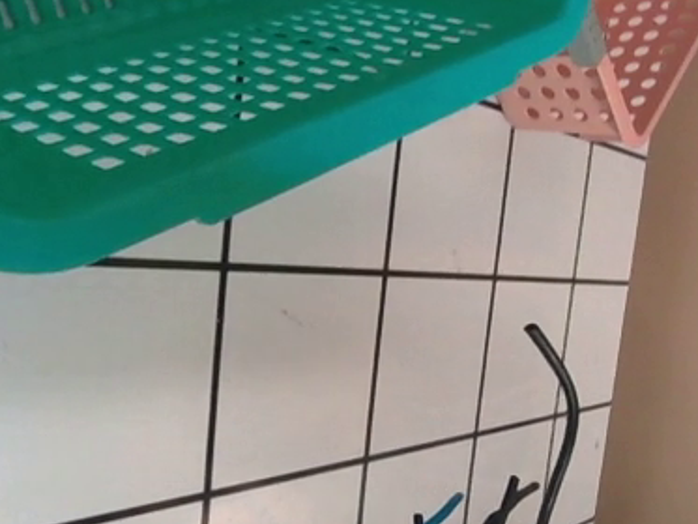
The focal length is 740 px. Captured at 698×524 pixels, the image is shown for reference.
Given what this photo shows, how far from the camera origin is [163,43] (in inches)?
10.71

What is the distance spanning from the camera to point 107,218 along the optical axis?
16.5cm

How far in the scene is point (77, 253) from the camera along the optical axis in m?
0.162

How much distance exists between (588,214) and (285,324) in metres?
0.284

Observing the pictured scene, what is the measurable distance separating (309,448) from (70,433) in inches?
4.83

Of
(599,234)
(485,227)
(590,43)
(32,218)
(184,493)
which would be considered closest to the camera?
(32,218)

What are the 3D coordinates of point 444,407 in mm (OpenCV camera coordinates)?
(57, 86, 433)

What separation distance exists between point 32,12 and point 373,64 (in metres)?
0.112

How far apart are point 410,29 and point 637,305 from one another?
446 mm

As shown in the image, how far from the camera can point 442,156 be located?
40.6 cm

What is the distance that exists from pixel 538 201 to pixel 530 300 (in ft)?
0.215

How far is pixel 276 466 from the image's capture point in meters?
0.346

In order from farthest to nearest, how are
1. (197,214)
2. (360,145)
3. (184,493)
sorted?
(184,493), (360,145), (197,214)

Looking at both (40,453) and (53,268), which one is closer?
(53,268)

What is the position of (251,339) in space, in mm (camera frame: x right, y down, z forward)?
(-43, 35, 328)

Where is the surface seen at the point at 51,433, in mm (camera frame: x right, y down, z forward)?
(-107, 62, 269)

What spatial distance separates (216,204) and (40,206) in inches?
1.64

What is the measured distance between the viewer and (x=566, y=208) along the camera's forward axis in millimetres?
505

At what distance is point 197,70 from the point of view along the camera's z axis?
0.245 meters

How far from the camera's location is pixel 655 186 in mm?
632

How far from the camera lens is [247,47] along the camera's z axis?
268 mm

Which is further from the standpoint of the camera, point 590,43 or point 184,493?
point 590,43
